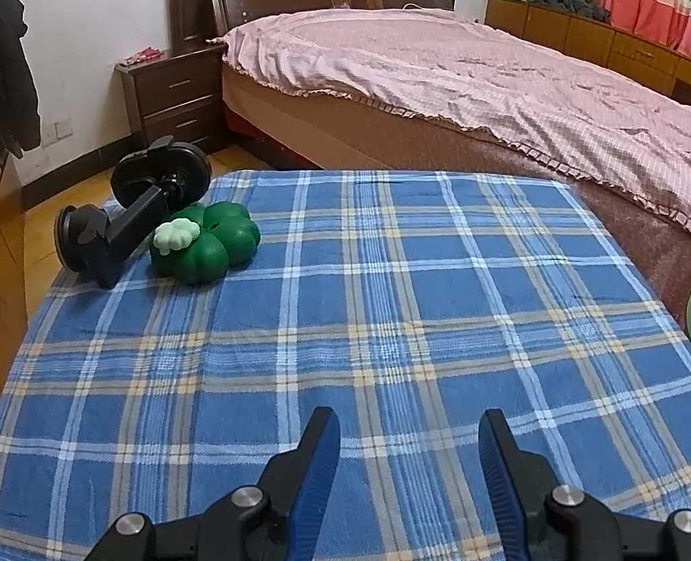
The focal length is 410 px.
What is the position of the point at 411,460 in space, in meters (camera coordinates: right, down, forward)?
(0.034, 0.098, 0.206)

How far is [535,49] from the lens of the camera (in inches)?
72.14

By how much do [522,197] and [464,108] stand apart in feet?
1.961

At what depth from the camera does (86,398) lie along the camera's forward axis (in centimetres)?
23.6

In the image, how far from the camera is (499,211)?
396 millimetres

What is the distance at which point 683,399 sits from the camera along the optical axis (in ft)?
0.705

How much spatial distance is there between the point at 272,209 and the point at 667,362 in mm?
378

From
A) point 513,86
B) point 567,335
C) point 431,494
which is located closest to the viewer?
point 431,494

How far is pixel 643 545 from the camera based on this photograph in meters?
0.052

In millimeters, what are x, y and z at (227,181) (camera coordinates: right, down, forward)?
(-133, -110, 435)

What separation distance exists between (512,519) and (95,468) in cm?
23.8

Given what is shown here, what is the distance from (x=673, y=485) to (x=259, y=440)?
0.256 meters

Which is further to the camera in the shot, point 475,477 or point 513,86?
point 513,86

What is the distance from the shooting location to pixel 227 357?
0.860ft

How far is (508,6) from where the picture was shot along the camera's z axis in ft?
8.828

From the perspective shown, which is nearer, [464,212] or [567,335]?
[567,335]

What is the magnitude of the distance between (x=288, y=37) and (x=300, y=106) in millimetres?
524

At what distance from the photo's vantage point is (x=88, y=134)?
5.450ft

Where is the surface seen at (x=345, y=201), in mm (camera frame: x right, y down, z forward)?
(-1, -78, 405)

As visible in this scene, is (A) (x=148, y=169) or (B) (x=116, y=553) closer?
(B) (x=116, y=553)

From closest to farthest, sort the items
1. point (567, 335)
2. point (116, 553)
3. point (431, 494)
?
point (116, 553) → point (431, 494) → point (567, 335)

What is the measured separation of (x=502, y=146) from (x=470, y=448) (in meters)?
0.777

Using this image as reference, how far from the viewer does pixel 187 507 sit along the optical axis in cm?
18.6
